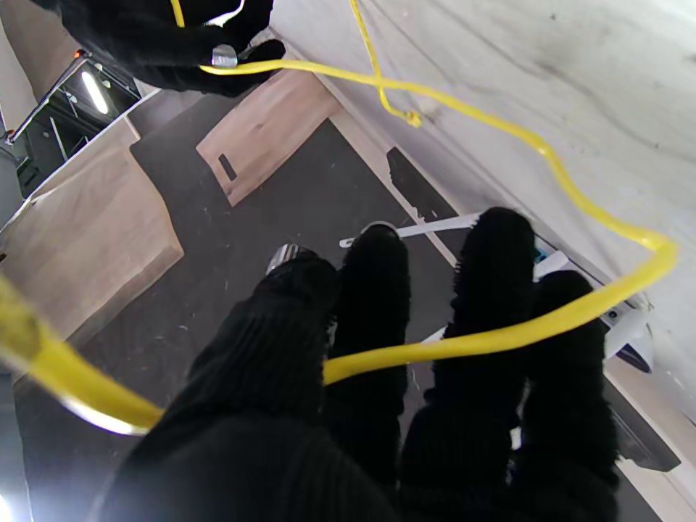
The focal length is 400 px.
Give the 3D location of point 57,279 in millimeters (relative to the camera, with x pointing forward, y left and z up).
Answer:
(1023, 788, -50)

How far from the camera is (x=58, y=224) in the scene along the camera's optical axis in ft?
3.567

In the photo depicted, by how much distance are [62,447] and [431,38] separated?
1075mm

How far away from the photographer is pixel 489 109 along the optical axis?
277mm

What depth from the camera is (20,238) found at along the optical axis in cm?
114.4

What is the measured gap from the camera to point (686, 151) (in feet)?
0.532

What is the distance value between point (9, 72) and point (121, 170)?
1.833 metres

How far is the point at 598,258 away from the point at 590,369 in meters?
0.244

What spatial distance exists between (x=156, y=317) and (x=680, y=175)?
0.908 meters

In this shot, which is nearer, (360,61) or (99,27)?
(99,27)

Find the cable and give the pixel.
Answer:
(502, 334)

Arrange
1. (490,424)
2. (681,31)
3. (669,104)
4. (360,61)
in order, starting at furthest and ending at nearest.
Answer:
(360,61) > (669,104) > (681,31) > (490,424)

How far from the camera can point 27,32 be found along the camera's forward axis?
2089 mm

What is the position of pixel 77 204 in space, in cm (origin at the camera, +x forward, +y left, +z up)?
(108.0, 77.0, 16.0)

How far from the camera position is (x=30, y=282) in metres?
1.065

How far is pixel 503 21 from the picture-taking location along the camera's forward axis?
0.192 metres

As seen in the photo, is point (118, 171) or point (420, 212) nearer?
point (420, 212)

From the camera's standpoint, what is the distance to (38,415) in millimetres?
906
